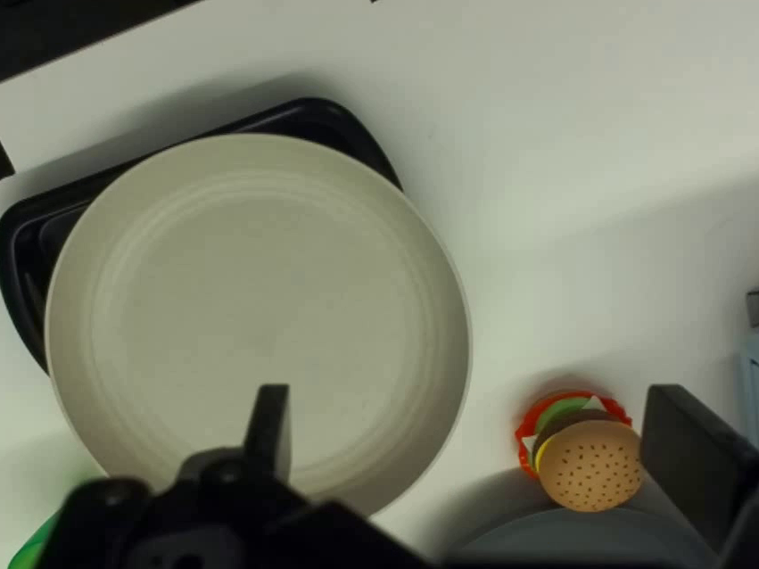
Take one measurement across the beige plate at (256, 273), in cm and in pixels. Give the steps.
Real size ~ 24.7 cm
Opposite edges: (49, 295), (469, 341)
Size in the image = sqrt((469 - 49)**2 + (341 - 295)**2) = 423 px
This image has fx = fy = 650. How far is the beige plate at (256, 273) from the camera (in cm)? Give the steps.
Depth = focal length * real size / size in the image = 650 * 24.7 / 423 = 38.0 cm
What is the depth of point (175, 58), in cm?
37.9
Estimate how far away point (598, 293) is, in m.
0.430
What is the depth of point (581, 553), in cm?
49.1
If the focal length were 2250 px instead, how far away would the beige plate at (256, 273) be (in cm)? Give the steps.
Depth = focal length * real size / size in the image = 2250 * 24.7 / 423 = 131.4 cm
